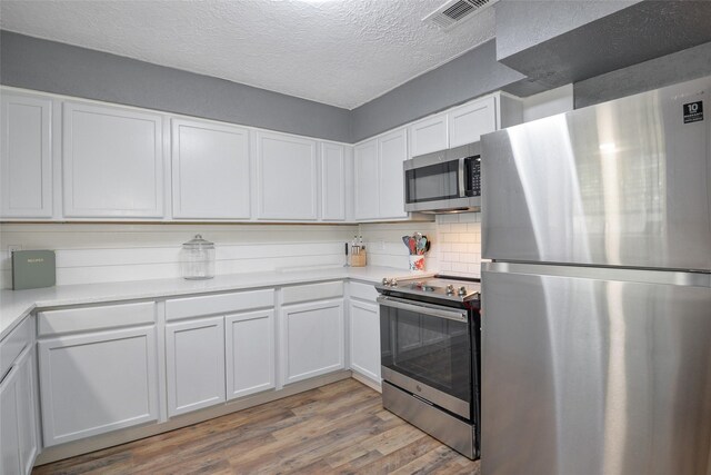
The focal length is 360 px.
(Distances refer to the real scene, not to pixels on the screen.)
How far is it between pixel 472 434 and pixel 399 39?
2361 mm

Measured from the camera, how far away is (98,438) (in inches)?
84.2

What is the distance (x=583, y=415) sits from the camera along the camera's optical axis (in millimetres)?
1353

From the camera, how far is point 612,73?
1.89 meters

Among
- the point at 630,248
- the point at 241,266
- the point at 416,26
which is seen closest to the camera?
the point at 630,248

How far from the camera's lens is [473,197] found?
7.57 ft

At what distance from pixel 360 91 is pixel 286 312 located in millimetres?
1924

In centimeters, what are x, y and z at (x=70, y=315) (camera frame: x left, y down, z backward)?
(157, 43, -201)

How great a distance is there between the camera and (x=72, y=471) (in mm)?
1963

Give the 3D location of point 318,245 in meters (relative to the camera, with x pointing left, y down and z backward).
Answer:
(0.37, 0.08, -3.66)

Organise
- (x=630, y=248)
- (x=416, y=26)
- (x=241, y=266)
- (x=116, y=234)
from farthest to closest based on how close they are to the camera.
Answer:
1. (x=241, y=266)
2. (x=116, y=234)
3. (x=416, y=26)
4. (x=630, y=248)

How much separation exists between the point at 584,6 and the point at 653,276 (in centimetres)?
110

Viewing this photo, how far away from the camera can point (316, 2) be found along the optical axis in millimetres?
1903

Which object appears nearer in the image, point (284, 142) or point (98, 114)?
point (98, 114)

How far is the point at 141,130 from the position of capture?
251cm

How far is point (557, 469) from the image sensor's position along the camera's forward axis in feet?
4.69

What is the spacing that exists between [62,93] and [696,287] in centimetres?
327

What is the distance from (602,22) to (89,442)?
3.33 meters

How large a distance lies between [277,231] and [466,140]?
1.85 meters

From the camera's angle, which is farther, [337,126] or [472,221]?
[337,126]

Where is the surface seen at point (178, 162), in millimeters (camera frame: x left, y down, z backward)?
(1284, -539, -2643)

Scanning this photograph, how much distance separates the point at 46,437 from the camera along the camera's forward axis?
195 centimetres
